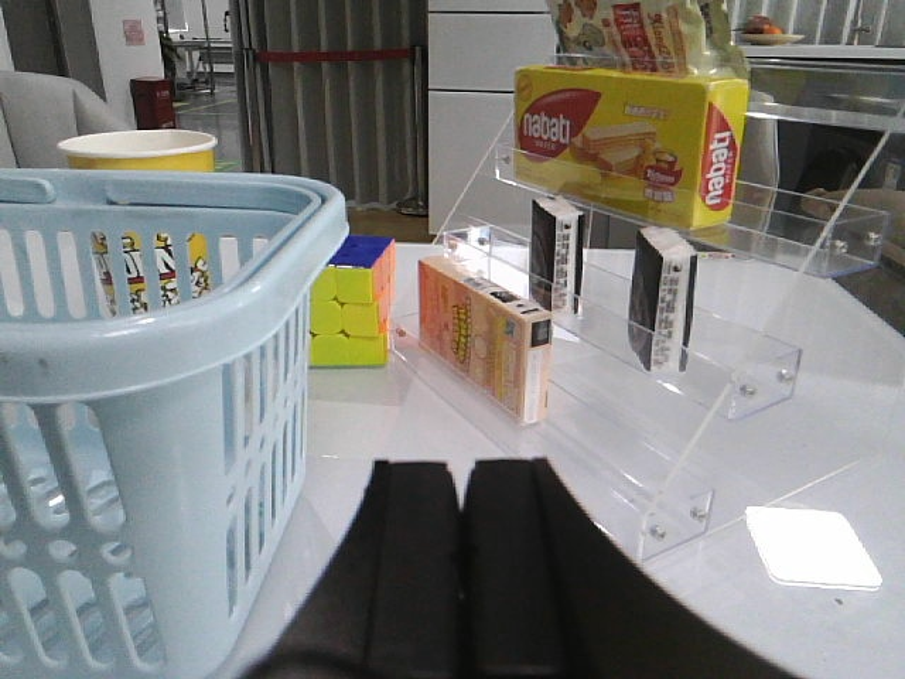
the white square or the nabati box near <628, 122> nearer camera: the white square
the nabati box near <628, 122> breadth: 3.5 inches
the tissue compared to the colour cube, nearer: the tissue
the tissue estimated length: 3.4 inches
